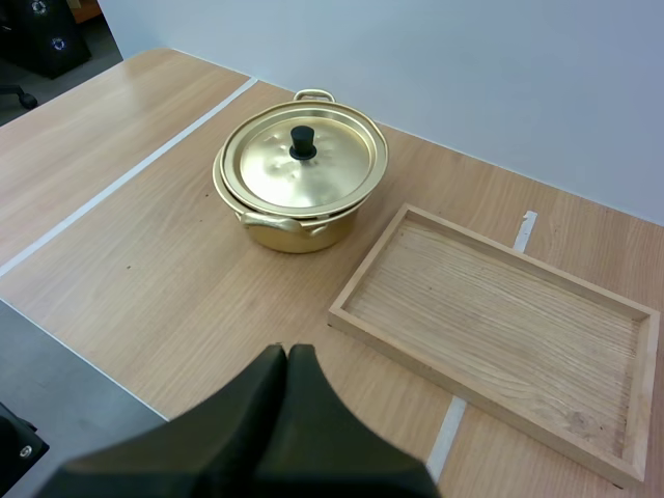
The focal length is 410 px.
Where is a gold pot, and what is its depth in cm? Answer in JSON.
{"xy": [296, 171], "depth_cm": 39.0}
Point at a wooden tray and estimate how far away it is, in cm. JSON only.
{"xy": [543, 348], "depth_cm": 35.7}
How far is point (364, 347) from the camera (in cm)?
36.4
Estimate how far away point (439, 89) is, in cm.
48.9
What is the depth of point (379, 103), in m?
0.548
